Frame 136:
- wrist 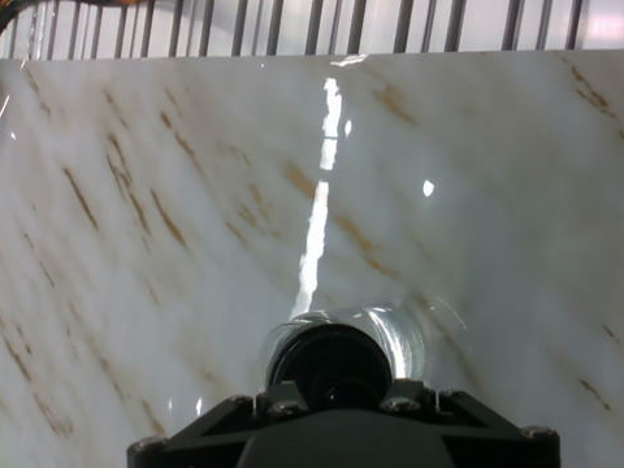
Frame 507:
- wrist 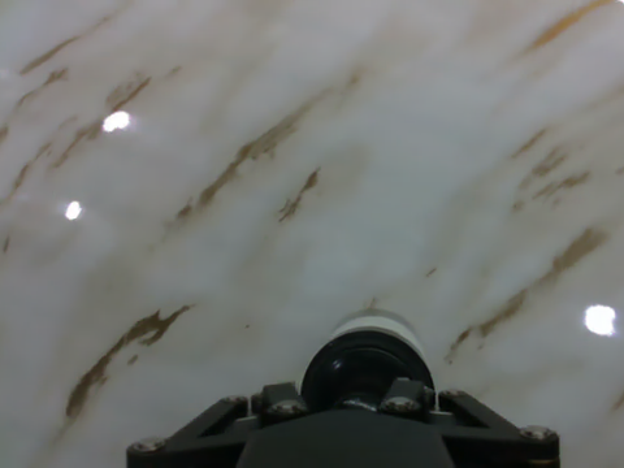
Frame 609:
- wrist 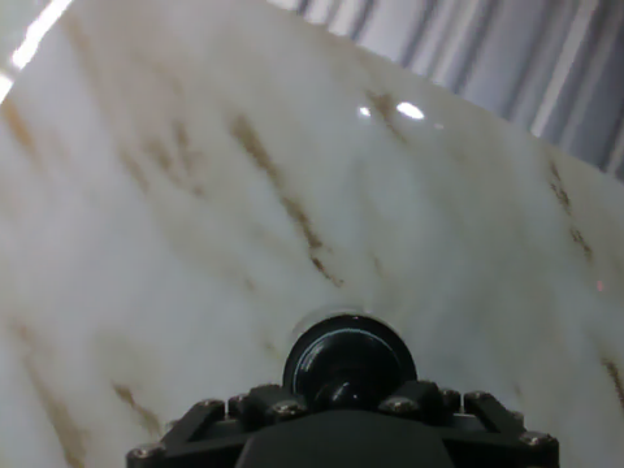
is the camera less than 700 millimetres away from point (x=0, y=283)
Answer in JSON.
{"value": true}

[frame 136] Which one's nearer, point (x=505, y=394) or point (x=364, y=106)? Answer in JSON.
{"value": "point (x=505, y=394)"}

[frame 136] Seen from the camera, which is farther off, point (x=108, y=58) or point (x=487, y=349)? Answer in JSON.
{"value": "point (x=108, y=58)"}

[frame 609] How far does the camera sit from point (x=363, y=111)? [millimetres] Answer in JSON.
{"value_mm": 401}

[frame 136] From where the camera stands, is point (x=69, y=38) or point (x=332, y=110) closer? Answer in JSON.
{"value": "point (x=332, y=110)"}

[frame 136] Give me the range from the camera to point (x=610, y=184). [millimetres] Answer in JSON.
{"value_mm": 329}

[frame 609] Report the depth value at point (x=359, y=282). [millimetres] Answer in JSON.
{"value_mm": 391}

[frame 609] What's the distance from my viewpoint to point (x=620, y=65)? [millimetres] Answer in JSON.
{"value_mm": 418}

